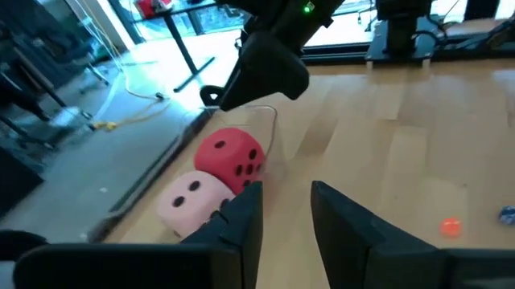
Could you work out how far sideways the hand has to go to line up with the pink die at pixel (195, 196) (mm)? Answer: 92 millimetres to the left
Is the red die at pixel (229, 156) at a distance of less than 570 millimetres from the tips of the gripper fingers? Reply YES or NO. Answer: YES
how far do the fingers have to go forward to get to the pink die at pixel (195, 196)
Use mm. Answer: 191 millimetres
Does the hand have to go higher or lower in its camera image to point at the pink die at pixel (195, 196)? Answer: Down
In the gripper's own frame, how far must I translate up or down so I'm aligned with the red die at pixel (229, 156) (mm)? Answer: 82 millimetres down
